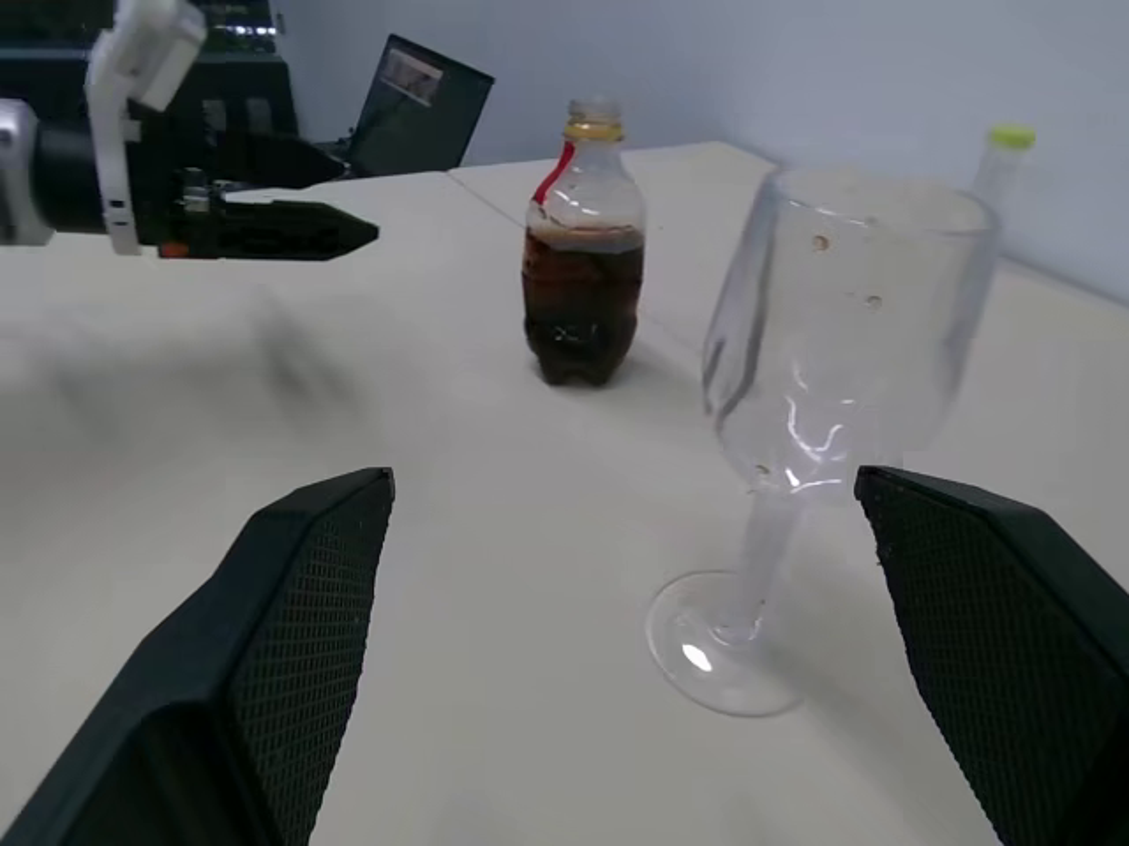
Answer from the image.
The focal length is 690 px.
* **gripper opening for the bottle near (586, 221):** 6 centimeters.
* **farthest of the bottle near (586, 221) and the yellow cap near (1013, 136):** The yellow cap.
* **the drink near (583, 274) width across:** 6 centimeters.
